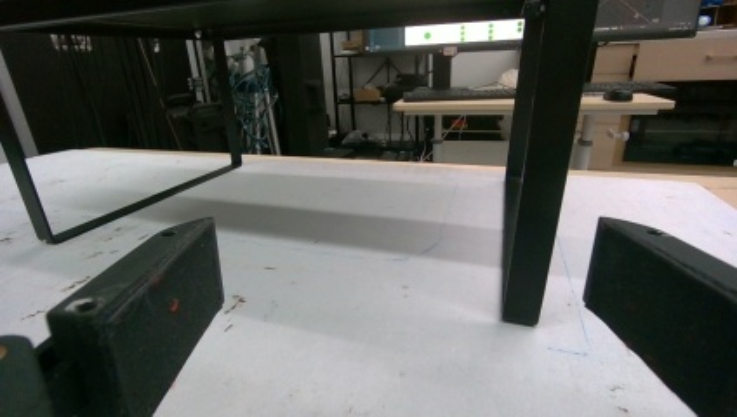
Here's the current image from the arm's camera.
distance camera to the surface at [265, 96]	224.3 cm
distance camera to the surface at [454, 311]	17.4 cm
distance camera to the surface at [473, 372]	14.0 cm
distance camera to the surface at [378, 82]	323.7 cm
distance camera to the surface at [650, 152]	211.2 cm
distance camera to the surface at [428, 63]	296.8 cm
